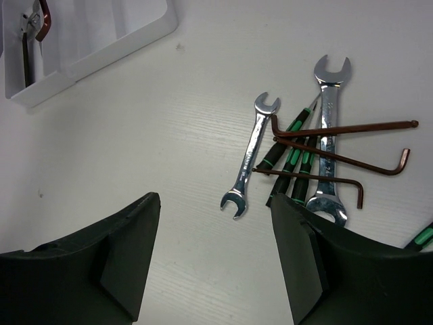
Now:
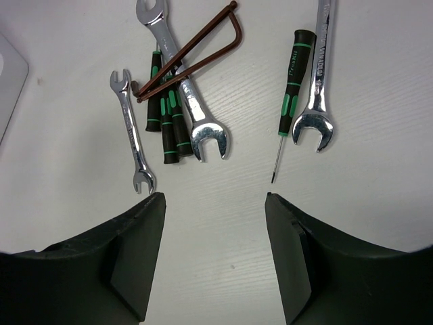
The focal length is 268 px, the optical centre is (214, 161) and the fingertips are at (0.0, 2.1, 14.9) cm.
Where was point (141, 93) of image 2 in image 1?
[282, 136]
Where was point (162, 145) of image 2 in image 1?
[271, 186]
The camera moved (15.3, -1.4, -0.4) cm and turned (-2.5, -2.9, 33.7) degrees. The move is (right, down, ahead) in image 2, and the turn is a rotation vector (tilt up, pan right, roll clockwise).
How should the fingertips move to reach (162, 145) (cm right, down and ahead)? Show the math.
In image 1: (271, 186)
Lens distortion: small
Corrected for the turn = (271, 186) rotated by (2.5, 2.9, -33.7) degrees = (286, 135)
Disparity in x = 286 - 162 = 124 px
Pixels from centre = 286 - 214 = 72 px
Depth = (focal length · move right - pixels from centre · move ahead) / disparity = (268 · 15.3 - 72 · (-0.4)) / 124 = (4100.4 - (-28.8)) / 124 = 4129.2 / 124 = 33.3 cm
Right of the camera = (x - centre x) · depth / focal length = (162 - 214) · 33.3 / 268 = -6.5 cm
Down from the camera = (y - centre y) · depth / focal length = (145 - 161) · 33.3 / 268 = -2.0 cm
From the fingertips = (right, down, depth) - fingertips = (-6.5, -2.0, 33.3) - (0.0, 2.1, 14.9) = (-6.5, -4.1, 18.4) cm
Between the fingers? no
